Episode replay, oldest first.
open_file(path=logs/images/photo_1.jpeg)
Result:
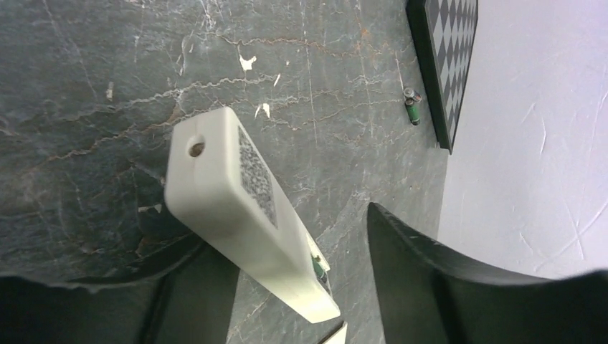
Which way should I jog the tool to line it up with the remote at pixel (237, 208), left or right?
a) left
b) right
a)
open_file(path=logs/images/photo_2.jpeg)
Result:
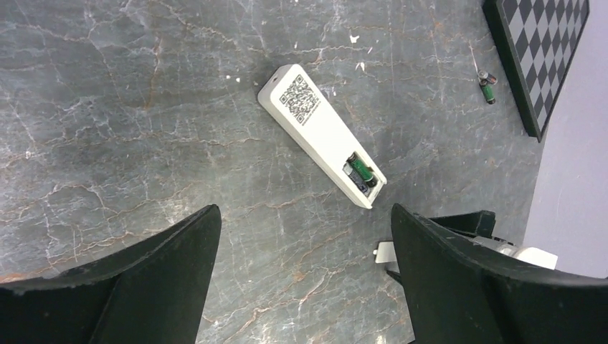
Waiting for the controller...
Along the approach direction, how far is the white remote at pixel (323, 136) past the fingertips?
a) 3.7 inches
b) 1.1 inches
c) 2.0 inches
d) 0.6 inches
a)
